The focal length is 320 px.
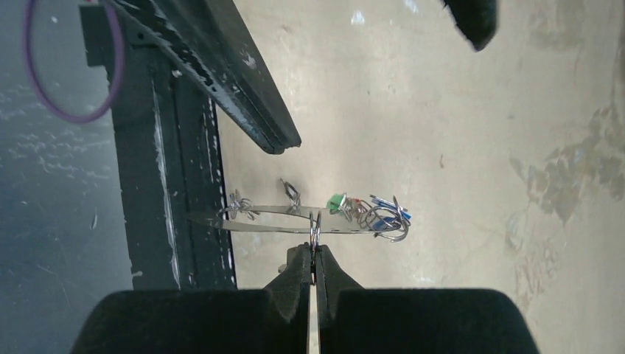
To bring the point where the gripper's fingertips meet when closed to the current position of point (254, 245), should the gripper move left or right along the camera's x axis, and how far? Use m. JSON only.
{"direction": "left", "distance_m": 0.074}

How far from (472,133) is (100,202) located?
0.450 metres

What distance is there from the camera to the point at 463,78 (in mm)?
403

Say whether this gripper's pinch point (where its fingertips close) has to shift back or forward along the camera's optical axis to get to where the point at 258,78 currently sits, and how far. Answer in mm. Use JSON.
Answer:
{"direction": "back", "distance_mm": 61}

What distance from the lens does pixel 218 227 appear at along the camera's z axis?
1.221 ft

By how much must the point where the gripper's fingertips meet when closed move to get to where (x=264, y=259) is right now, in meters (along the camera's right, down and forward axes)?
(-0.062, 0.066, 0.233)

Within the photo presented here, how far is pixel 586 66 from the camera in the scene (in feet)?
1.382

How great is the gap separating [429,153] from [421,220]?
84 millimetres

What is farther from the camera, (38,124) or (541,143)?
(541,143)

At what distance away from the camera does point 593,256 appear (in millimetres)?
429

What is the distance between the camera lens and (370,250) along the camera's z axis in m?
0.395

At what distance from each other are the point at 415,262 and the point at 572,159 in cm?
25.5

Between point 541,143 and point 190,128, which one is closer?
point 190,128

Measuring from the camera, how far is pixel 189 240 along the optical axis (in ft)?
1.202

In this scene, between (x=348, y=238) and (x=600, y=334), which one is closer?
(x=348, y=238)

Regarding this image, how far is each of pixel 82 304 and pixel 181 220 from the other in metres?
0.142

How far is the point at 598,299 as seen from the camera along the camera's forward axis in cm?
43.2

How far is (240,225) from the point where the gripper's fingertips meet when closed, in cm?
24.6

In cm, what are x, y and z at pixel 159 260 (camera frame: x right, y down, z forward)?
(-18.0, 9.0, 36.1)

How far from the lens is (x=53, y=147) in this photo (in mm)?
346

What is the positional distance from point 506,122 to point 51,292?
57.7 centimetres

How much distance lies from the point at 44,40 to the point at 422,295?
18.29 inches

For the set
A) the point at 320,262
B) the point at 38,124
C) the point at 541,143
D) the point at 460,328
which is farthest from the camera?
the point at 541,143

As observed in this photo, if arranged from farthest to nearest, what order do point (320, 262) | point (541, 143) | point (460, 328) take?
point (541, 143)
point (320, 262)
point (460, 328)

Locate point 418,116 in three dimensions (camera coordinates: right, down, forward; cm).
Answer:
(12.4, -8.0, 39.7)

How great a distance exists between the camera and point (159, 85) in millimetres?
358

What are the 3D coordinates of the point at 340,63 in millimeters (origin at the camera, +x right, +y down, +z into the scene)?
(27, -142, 385)
